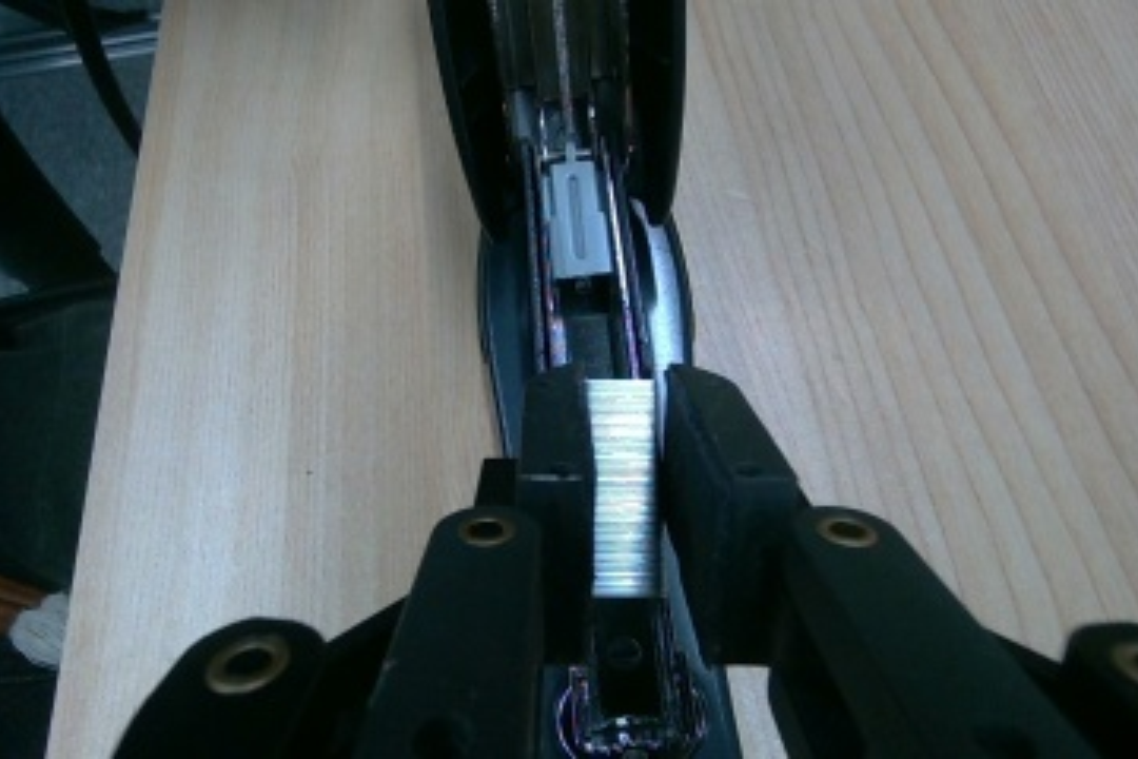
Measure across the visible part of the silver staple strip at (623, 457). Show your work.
Actual size: about 3.2 cm
Endpoints: (622, 380), (626, 595)
Size in pixels = sqrt((626 - 622)^2 + (595 - 380)^2) = 215 px
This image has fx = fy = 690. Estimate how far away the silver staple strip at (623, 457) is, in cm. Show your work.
Depth = focal length * actual size / size in pixels = 690 * 3.2 / 215 = 10.3 cm
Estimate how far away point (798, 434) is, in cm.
16.6
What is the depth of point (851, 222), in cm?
18.9
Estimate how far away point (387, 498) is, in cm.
16.7
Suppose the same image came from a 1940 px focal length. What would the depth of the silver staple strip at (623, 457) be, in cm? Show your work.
Depth = focal length * actual size / size in pixels = 1940 * 3.2 / 215 = 28.9 cm
